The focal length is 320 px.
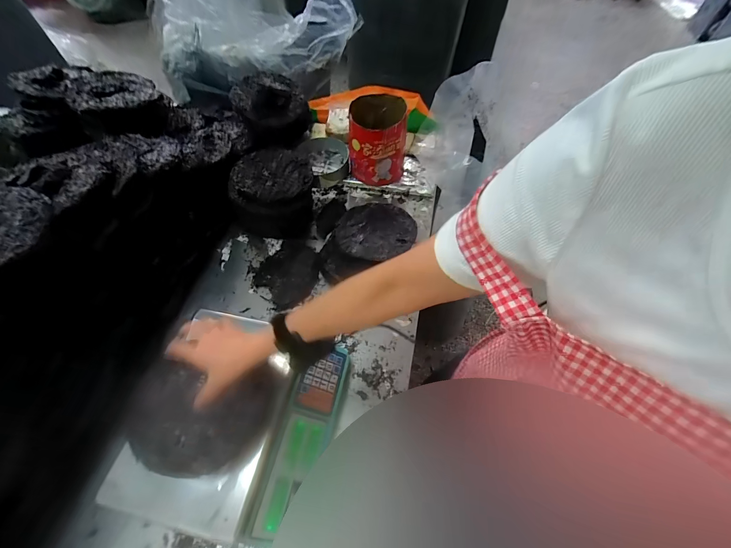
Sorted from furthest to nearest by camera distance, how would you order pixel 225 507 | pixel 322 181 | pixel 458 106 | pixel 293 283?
pixel 458 106
pixel 322 181
pixel 293 283
pixel 225 507

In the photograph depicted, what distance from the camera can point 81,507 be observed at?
1.692ft

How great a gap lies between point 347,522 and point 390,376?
10.00 inches

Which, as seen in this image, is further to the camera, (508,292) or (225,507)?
(225,507)

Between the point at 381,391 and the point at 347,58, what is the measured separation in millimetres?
2587

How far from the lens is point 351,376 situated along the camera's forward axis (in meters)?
0.654

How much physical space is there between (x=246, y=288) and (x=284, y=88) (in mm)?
620

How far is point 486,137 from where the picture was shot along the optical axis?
1.092m

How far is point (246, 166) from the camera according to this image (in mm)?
810

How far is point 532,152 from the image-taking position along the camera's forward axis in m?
0.215

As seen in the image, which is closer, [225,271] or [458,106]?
[225,271]

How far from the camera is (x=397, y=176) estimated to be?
36.08 inches

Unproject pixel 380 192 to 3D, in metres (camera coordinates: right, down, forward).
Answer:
(0.045, -0.242, 0.936)

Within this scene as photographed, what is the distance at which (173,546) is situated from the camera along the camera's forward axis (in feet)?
1.691

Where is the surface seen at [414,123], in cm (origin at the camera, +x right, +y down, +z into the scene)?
(15.4, -47.6, 99.9)

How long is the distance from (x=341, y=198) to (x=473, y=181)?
365mm

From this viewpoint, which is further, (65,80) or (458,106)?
(458,106)

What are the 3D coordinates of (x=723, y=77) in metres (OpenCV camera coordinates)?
(0.155, -0.085, 0.137)

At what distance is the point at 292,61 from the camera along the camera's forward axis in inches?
44.89

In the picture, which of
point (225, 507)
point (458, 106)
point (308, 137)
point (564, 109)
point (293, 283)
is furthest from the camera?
point (564, 109)

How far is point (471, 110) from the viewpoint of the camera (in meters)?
1.108

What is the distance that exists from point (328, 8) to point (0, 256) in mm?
1308

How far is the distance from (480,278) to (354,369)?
1.518 feet
